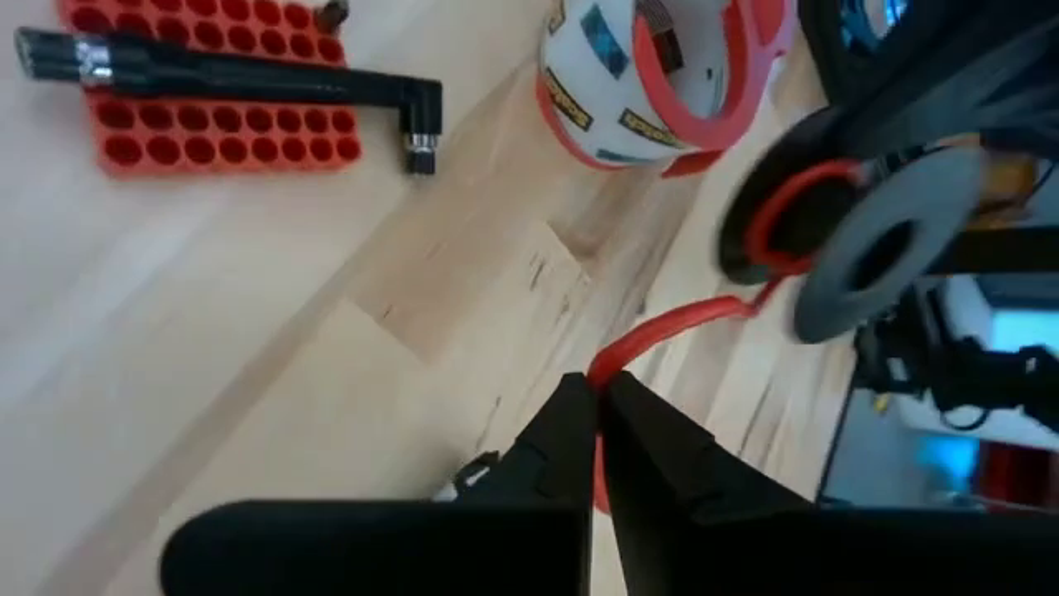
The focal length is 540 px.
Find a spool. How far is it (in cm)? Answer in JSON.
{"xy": [861, 224], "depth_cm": 13.8}
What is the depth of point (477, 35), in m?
0.210
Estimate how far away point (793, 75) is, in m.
0.394
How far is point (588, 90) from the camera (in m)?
0.213
